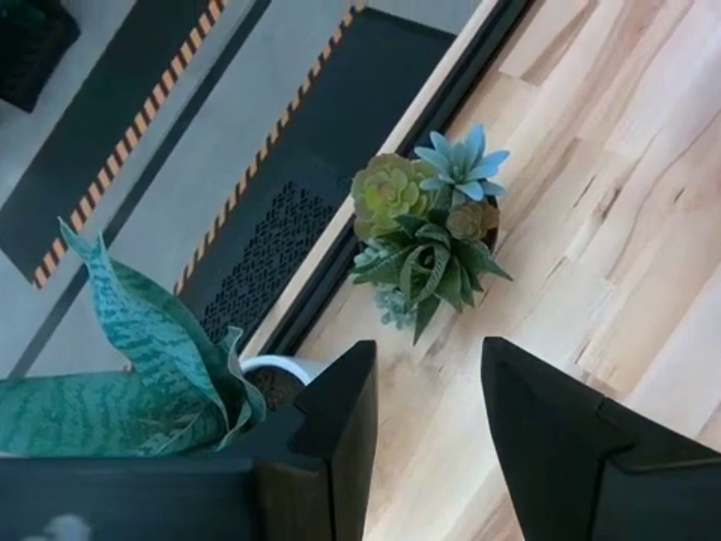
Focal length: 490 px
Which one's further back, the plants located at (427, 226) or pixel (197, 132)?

Pixel (197, 132), by depth.

